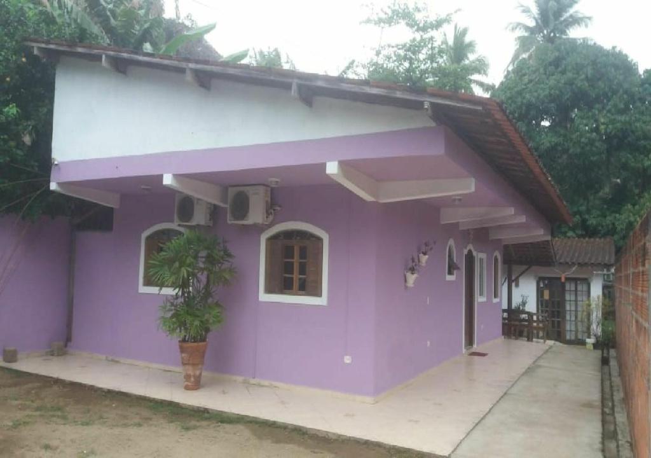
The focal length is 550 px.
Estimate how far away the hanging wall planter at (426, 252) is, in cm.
858.6
